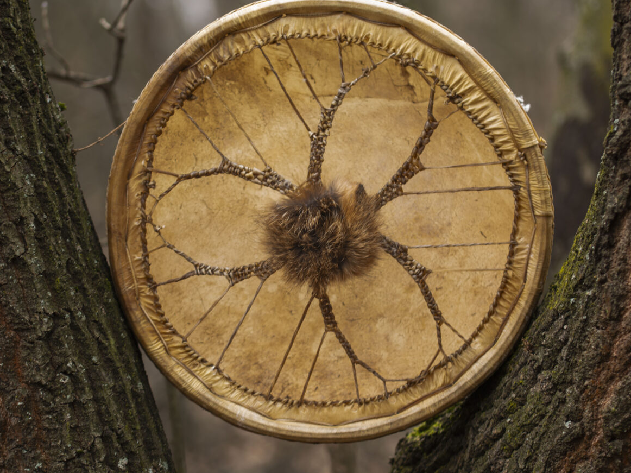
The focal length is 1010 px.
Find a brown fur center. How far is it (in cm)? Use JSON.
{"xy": [324, 234], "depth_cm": 86.0}
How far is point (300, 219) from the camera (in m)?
0.865
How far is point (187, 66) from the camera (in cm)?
83.9
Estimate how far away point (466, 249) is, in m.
0.858
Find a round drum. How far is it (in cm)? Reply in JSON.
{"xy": [327, 217], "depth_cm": 85.9}
